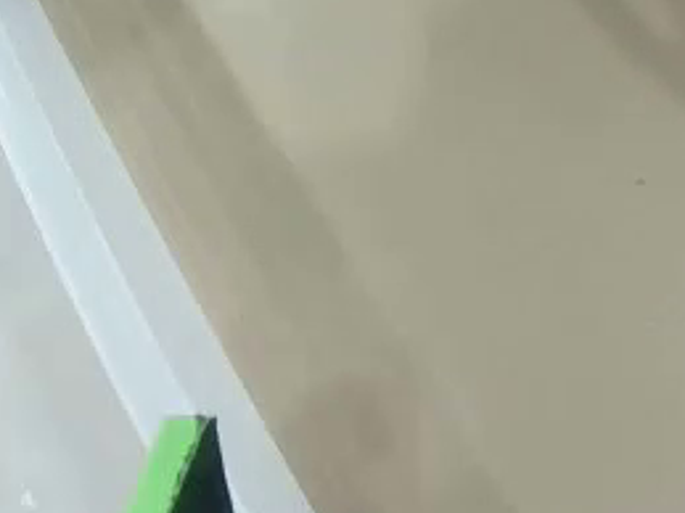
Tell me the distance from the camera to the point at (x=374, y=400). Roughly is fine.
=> The camera is 266 millimetres from the point at (x=374, y=400).
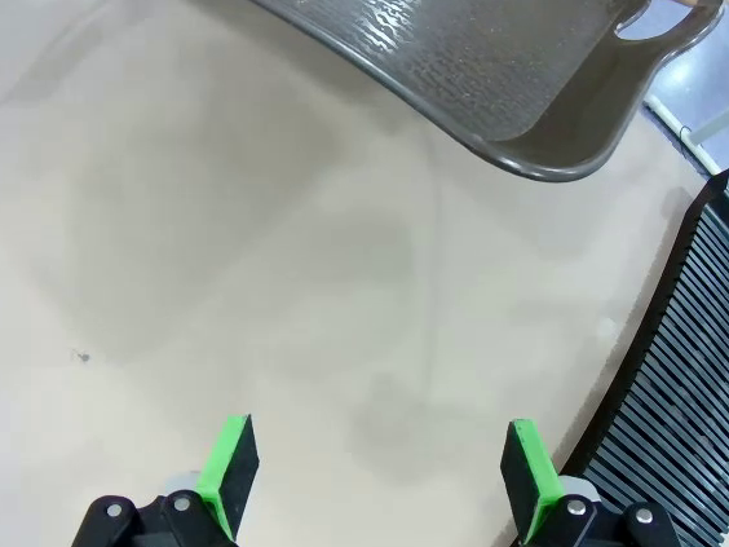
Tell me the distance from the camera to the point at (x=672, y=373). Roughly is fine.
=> The camera is 264 millimetres from the point at (x=672, y=373).
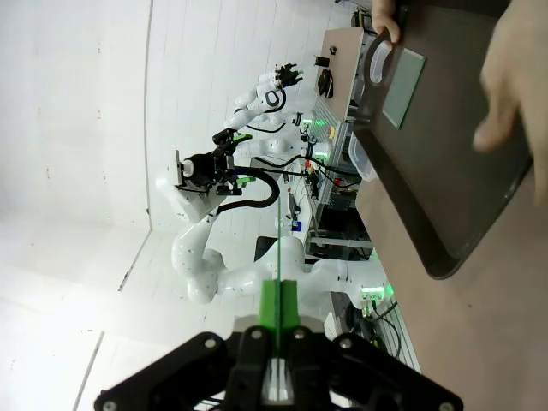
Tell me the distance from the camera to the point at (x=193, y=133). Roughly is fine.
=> The camera is 3065 millimetres from the point at (x=193, y=133).
